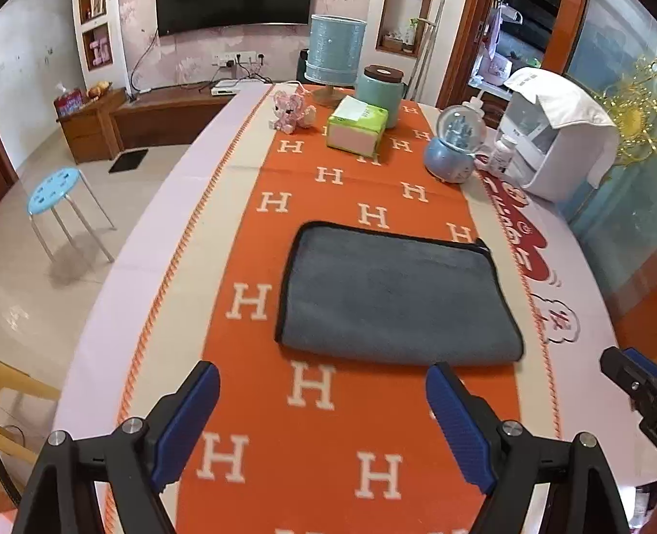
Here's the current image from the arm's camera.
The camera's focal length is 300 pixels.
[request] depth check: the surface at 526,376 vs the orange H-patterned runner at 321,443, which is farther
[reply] surface at 526,376
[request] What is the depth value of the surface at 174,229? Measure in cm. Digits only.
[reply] 38.5
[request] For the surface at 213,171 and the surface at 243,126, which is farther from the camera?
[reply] surface at 243,126
